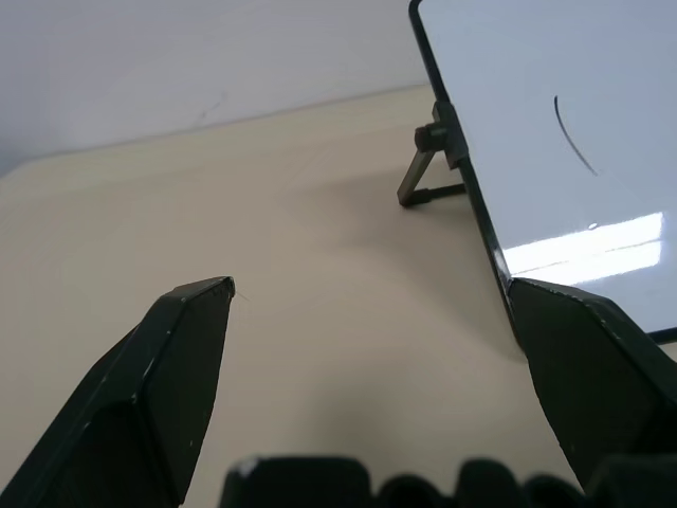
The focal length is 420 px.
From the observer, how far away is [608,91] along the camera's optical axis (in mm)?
188

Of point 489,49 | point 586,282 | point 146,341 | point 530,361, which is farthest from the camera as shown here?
point 489,49

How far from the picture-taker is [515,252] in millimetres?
170

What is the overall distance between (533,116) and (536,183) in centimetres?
3.4

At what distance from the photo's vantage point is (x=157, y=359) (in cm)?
6.3

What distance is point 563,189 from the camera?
6.93 inches

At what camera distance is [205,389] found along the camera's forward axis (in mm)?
82

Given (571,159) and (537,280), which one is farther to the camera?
(571,159)

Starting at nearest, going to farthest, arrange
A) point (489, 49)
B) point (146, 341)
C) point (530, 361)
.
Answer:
1. point (146, 341)
2. point (530, 361)
3. point (489, 49)

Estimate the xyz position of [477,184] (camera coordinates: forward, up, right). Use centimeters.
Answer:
(18.1, 3.1, 6.1)

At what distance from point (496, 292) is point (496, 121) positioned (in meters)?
0.083

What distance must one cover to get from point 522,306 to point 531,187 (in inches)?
3.89

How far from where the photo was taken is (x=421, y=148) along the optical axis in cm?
19.9

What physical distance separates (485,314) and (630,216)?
0.073m

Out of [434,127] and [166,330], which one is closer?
[166,330]

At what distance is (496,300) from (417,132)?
9.0 cm

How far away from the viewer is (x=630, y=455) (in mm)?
64

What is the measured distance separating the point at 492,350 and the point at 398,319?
45 mm

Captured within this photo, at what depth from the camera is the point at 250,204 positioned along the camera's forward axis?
0.337 metres

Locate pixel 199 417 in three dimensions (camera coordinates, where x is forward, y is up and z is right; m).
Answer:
(0.077, -0.030, -0.026)

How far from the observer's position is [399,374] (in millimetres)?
167

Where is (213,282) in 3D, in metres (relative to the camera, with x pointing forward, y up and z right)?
(0.092, -0.006, -0.027)

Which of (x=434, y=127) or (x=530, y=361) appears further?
(x=434, y=127)
